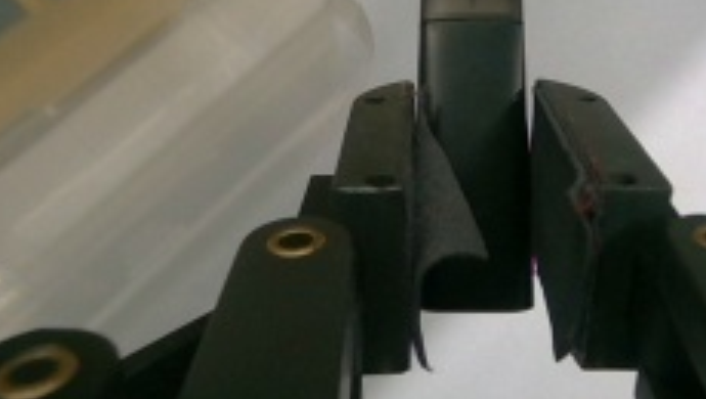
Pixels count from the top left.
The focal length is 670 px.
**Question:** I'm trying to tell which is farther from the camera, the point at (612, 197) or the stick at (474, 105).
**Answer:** My answer is the stick at (474, 105).

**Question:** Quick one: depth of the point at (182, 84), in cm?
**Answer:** Looks like 23.6 cm.

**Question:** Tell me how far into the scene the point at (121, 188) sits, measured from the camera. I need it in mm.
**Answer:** It's about 228 mm away.

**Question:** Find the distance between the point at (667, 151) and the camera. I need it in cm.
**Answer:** Depth: 22.5 cm.

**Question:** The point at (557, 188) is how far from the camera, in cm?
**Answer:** 8.8 cm or so.

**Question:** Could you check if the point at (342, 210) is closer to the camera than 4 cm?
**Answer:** nope

